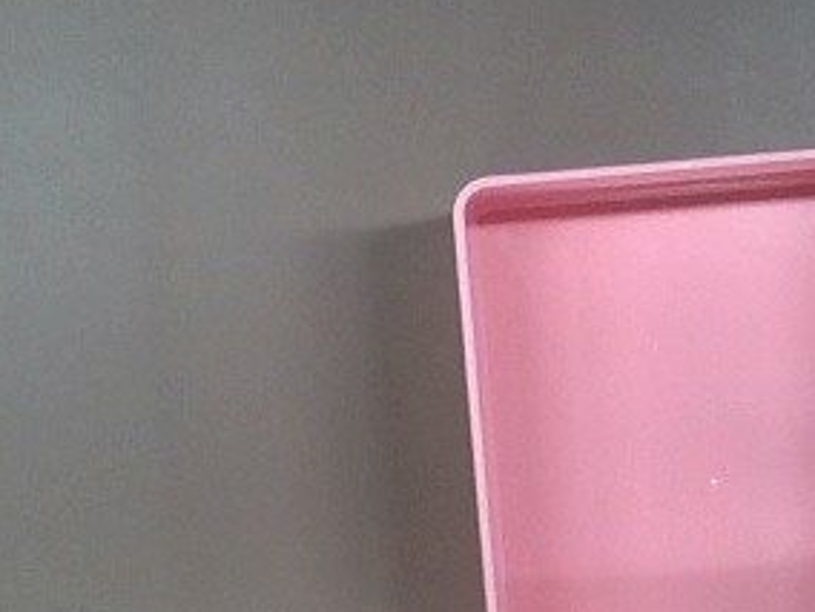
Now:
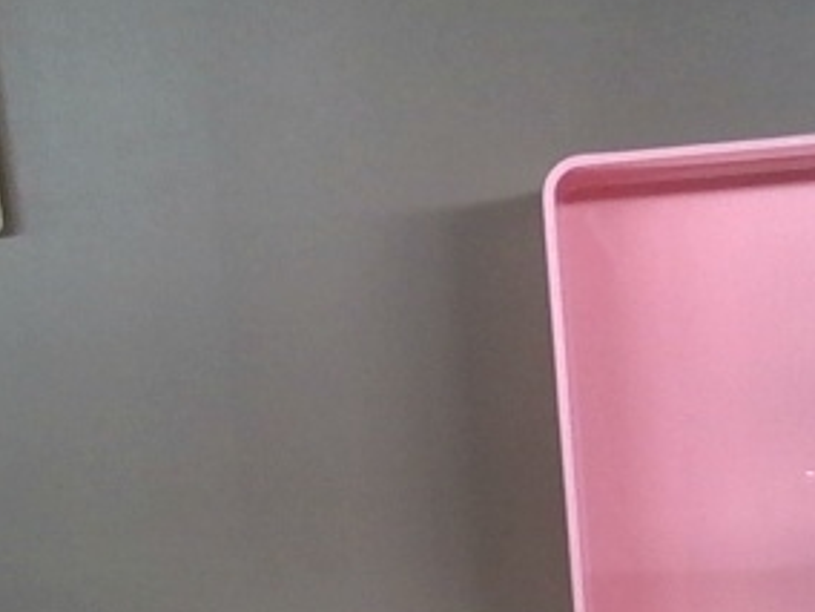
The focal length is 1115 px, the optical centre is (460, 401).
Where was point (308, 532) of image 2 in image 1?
[231, 544]
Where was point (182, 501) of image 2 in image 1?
[107, 514]
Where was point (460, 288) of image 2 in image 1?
[378, 306]
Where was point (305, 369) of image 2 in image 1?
[228, 384]
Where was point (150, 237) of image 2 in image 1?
[76, 256]
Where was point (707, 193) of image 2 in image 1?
[611, 217]
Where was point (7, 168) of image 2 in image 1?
out of view
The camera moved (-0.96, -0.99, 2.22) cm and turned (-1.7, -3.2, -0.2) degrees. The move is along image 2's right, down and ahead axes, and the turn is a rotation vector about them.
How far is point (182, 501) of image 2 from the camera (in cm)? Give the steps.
In image 1: (107, 514)
Lens distortion: small
With the camera's turn undone = (107, 514) rotated by (1.7, 3.2, 0.2) degrees = (175, 478)
Shift in y = 478 - 501 = -23 px
Pixels from centre = 478 - 401 = 77 px
Depth = (focal length * move down - pixels from centre * move ahead) / shift = (1115 * (-0.99) - 77 * 2.22) / (-23) = (-1103.85 - 170.94) / (-23) = -1274.79 / (-23) = 55.4 cm
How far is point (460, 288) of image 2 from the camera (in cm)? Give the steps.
In image 1: (378, 306)
Lens distortion: small
With the camera's turn undone = (378, 306) rotated by (1.7, 3.2, 0.2) degrees = (441, 273)
Shift in x = 441 - 460 = -19 px
Pixels from centre = 441 - 460 = -19 px
Depth = (focal length * move right - pixels from centre * move ahead) / shift = (1115 * (-0.96) - (-19) * 2.22) / (-19) = (-1070.4 - (-42.18)) / (-19) = -1028.22 / (-19) = 54.1 cm
